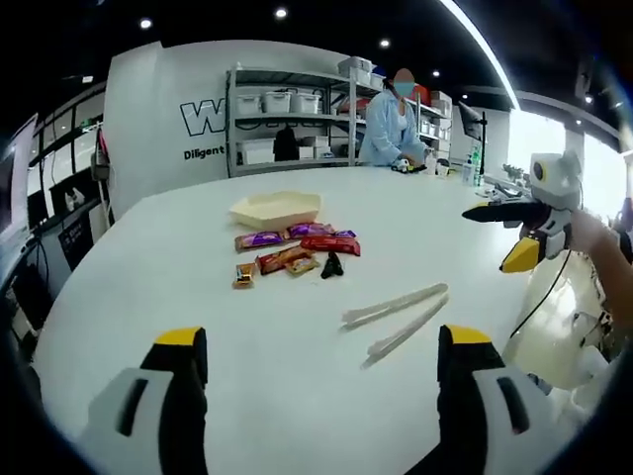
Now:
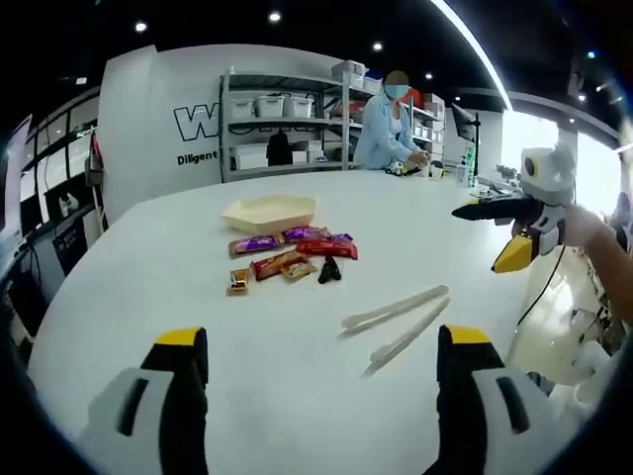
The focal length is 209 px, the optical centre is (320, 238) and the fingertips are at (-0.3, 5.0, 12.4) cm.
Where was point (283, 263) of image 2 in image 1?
[287, 258]
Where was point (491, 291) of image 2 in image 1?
[494, 290]
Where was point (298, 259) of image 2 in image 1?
[302, 255]
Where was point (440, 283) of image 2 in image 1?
[440, 281]
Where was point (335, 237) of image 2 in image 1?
[339, 233]
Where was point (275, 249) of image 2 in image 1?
[280, 245]
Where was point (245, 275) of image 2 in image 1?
[251, 269]
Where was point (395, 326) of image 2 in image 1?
[394, 321]
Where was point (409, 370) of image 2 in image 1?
[408, 365]
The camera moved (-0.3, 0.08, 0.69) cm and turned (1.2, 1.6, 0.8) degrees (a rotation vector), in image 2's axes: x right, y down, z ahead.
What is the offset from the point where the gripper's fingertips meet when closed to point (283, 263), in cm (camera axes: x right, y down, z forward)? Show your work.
Match in image 1: (287, 258)
Lens distortion: small
Without the rotation = (287, 258) rotated by (-1.2, -1.6, -0.8) degrees = (281, 263)
Parallax in x = 281 - 283 = -2 px, too small to triangulate
Depth by eye: about 27.3 cm
Right of the camera: about -5.0 cm
Down from the camera: about 3.4 cm
Offset = (right, down, depth) - fingertips = (-5.0, 3.4, 27.3) - (-0.3, 5.0, 12.4) = (-4.7, -1.6, 14.9) cm
Between the fingers? no
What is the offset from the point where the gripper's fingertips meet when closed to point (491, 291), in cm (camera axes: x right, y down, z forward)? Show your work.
Match in image 1: (494, 290)
Lens distortion: too large to triangulate
Depth by eye: about 21.2 cm
Right of the camera: about 23.8 cm
Down from the camera: about 7.4 cm
Offset = (right, down, depth) - fingertips = (23.8, 7.4, 21.2) - (-0.3, 5.0, 12.4) = (24.1, 2.4, 8.8) cm
Between the fingers? no
